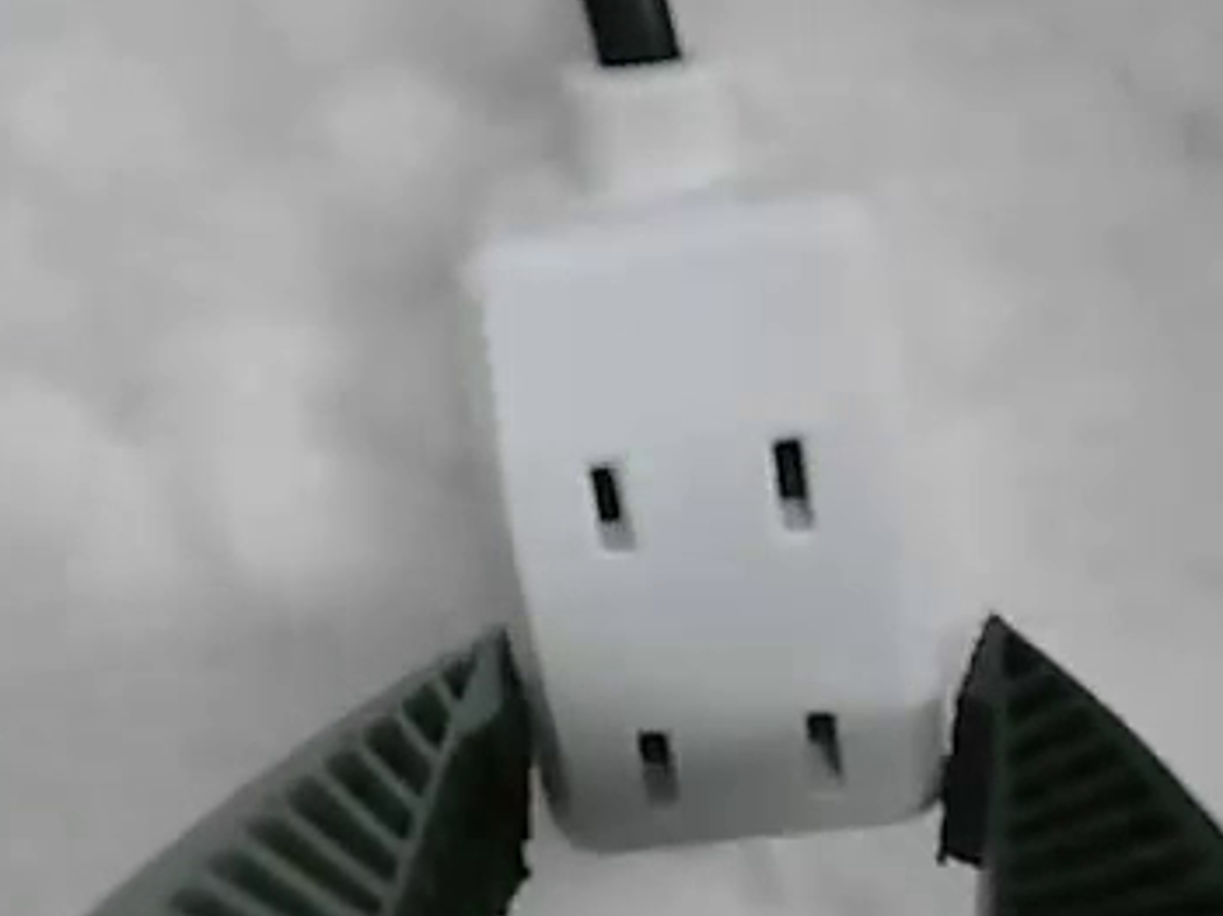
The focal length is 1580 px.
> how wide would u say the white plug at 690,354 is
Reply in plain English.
Side to side, the width of the white plug at 690,354 is about 28 mm.
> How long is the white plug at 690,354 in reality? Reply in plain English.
The span of the white plug at 690,354 along its longest direction is 55 mm.
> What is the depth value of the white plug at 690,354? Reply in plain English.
By my estimate, the white plug at 690,354 is 106 mm from the camera.
